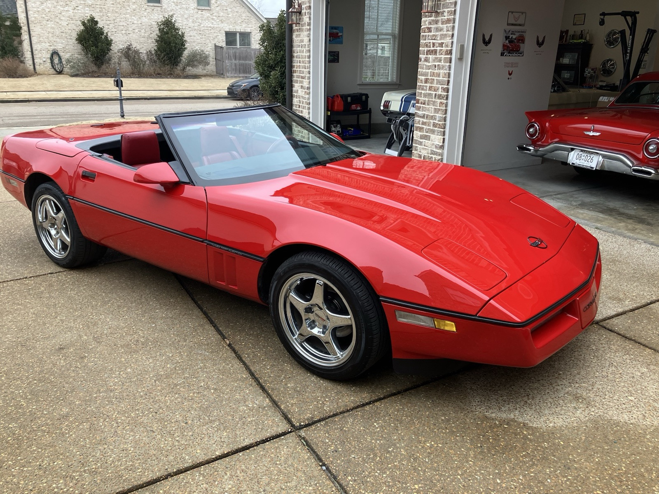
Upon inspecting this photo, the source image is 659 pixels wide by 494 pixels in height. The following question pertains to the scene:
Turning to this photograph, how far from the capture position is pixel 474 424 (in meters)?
2.44

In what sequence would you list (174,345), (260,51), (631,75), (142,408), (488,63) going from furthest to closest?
(260,51) > (631,75) > (488,63) > (174,345) > (142,408)

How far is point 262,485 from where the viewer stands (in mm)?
2074

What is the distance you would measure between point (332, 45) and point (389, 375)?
967 cm

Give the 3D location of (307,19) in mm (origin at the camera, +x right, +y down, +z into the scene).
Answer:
(-370, -3754, 8703)

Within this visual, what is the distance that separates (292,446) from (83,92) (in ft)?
79.4

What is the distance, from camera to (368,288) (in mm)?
2451

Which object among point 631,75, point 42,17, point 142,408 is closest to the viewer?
point 142,408

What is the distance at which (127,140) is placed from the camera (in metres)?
3.72

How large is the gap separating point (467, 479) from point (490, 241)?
111 cm

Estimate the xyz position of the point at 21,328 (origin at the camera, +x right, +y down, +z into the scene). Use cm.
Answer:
(-191, 50, 326)

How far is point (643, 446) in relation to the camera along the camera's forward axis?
2293mm

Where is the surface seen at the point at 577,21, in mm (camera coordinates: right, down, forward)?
(7989, -7273, 16984)

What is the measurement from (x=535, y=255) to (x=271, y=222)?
135cm

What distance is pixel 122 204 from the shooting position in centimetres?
347

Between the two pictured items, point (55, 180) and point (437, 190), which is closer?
point (437, 190)

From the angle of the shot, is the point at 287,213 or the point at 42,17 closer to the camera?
the point at 287,213

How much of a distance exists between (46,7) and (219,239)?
3326cm

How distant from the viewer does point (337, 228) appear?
2.57 metres

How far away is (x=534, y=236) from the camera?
2756 millimetres

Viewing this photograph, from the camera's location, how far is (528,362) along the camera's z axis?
225 cm

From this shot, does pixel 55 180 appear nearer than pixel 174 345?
No

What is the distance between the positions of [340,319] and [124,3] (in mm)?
34441
